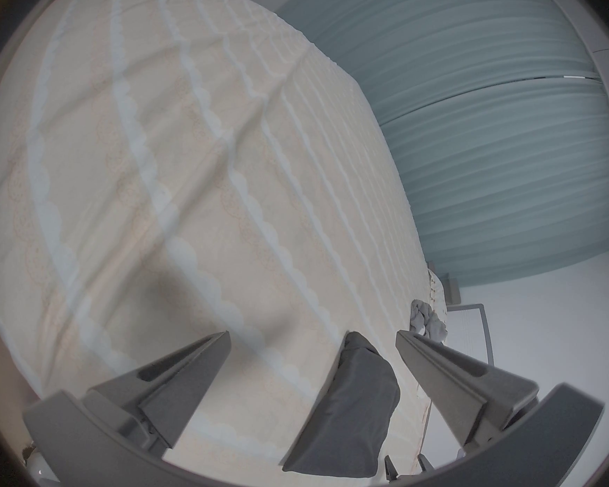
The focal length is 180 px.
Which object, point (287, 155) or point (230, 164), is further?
point (287, 155)

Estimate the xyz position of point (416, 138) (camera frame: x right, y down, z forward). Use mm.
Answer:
(831, -803, 1111)

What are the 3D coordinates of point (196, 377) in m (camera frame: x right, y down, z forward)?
(-0.046, 0.055, 0.058)

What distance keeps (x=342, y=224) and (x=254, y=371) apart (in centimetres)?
23.4

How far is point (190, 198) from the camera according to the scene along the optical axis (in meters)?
0.121

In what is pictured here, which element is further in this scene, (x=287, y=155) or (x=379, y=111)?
(x=379, y=111)

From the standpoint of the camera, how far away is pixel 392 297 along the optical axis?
0.419 meters

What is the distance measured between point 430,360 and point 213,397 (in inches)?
5.49

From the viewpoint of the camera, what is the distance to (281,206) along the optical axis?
0.196m

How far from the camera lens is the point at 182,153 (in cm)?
12.1

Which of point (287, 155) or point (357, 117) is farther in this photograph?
point (357, 117)

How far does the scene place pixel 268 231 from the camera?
17.5 cm

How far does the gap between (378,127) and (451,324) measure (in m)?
1.612

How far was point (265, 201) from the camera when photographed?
0.179m

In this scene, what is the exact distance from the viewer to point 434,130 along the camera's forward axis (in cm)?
101.0

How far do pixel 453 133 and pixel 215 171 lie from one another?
1.588 m

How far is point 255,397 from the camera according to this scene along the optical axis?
12.0 cm

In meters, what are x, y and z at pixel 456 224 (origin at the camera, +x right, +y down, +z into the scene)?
(1.271, -0.167, 1.225)

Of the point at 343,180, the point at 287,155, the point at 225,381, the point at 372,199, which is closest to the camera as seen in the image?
the point at 225,381

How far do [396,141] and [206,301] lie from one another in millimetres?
1574

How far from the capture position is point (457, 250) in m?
1.302

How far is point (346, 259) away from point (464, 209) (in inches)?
59.96

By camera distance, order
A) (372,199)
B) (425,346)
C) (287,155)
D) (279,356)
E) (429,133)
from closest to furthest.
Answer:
(425,346), (279,356), (287,155), (372,199), (429,133)
